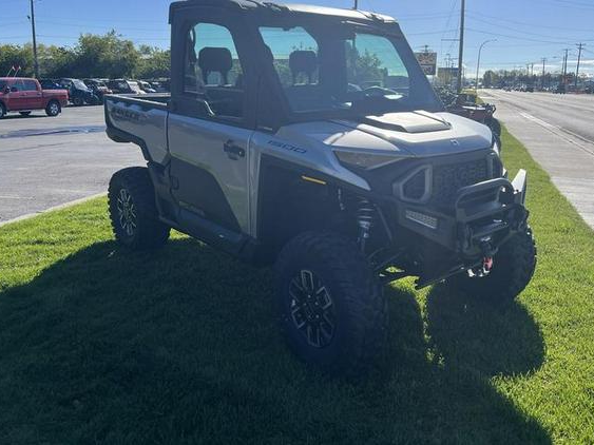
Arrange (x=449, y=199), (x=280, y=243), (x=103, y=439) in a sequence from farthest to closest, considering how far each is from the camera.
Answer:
1. (x=280, y=243)
2. (x=449, y=199)
3. (x=103, y=439)

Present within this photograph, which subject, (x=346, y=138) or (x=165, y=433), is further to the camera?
(x=346, y=138)

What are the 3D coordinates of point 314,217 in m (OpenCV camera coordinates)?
(0.13, -0.03, 4.36)

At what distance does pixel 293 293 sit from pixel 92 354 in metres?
1.41

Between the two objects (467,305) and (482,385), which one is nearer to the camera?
(482,385)

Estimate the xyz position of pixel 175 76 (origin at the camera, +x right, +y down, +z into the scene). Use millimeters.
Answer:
(-1028, -1238, 5097)

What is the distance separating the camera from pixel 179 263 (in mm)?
5943

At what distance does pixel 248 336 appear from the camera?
434 centimetres

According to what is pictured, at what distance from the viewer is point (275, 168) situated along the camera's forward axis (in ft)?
13.4

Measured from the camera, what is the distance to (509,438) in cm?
319

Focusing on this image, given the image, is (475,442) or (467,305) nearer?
(475,442)

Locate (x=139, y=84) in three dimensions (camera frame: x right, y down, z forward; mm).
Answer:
(-14338, -12564, 54949)

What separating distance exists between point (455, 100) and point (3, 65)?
7315 cm

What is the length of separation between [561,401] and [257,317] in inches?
87.2

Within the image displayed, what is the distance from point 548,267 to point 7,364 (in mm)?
4807

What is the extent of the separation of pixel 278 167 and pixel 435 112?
5.13ft

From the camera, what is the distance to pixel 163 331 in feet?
14.5

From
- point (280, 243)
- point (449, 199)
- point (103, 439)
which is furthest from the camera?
point (280, 243)

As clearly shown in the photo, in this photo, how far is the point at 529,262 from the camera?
466cm

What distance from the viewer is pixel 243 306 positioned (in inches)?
193

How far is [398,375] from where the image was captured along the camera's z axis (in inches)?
148

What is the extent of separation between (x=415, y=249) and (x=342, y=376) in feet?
3.07

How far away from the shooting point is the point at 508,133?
20.4m
